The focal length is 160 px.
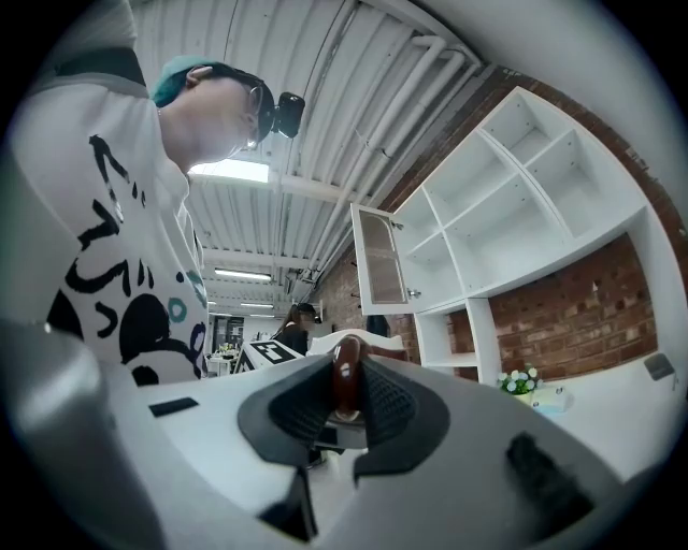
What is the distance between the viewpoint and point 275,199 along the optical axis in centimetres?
203.8

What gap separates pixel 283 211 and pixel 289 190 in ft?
2.06

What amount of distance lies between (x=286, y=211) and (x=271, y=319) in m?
3.31

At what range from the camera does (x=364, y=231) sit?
87.9cm

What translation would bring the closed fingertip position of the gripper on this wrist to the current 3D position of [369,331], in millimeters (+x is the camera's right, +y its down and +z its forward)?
(154, 326, 888)

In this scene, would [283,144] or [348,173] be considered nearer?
[283,144]

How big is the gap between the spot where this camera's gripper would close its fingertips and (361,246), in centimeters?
74.5

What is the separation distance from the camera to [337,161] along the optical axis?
1.62m

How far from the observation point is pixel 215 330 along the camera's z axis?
358.5 centimetres

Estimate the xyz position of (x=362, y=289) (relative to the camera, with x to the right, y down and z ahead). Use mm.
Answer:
(74, 78, 720)

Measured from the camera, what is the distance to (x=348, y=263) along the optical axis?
8.145 feet

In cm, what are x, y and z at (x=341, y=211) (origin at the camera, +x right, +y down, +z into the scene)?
(-5.8, -71.8, 182.6)

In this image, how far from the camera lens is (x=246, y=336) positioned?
3.86m

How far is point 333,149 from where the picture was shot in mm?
1503

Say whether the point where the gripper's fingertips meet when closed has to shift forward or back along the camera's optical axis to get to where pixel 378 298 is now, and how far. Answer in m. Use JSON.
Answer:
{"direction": "forward", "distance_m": 0.628}

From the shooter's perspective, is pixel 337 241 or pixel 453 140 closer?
pixel 453 140

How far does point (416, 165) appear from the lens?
125.9 cm

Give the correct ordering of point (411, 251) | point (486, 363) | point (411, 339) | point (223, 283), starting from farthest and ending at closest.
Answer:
point (223, 283), point (411, 339), point (411, 251), point (486, 363)

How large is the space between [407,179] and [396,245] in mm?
909

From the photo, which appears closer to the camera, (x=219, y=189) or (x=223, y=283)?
(x=219, y=189)

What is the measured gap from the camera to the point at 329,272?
10.917 ft

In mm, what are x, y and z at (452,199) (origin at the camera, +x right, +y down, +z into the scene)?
(656, -454, 852)

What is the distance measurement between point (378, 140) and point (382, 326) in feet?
4.61

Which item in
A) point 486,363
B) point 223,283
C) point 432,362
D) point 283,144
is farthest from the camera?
point 223,283

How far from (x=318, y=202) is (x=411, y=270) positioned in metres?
1.78

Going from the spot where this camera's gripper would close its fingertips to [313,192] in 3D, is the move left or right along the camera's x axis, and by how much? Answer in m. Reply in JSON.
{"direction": "left", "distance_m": 0.377}

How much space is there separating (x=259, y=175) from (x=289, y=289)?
10.094 feet
